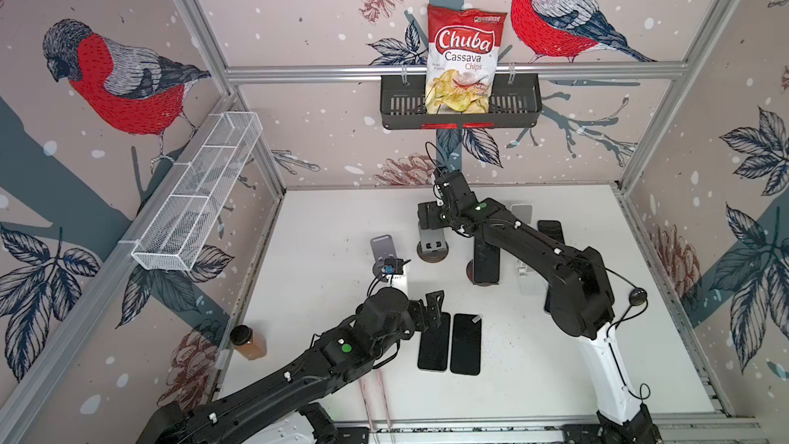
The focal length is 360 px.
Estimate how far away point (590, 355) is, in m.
0.613
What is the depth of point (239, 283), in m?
1.043
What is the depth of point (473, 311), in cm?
94.5
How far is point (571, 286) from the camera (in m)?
0.561
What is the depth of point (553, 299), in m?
0.592
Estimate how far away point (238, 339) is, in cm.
79.9
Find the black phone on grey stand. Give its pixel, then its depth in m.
(466, 351), 0.877 m
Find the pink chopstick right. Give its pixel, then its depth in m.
(379, 372), 0.831 m
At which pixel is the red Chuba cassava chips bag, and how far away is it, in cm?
(459, 77), 87.4 cm
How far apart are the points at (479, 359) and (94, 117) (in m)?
0.890
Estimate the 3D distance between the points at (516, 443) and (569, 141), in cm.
86.0
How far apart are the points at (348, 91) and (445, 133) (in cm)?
31.4
